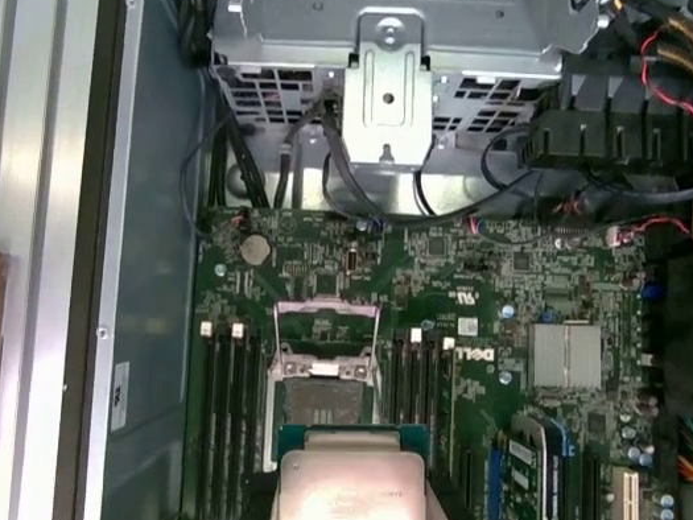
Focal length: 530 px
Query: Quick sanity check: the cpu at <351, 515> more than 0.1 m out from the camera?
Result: yes
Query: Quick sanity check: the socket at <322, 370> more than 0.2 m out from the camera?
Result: yes
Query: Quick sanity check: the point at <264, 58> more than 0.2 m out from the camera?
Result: yes
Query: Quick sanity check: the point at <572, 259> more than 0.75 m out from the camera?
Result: no
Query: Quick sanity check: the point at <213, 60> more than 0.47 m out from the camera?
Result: no
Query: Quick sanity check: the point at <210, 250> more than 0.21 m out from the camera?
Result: yes
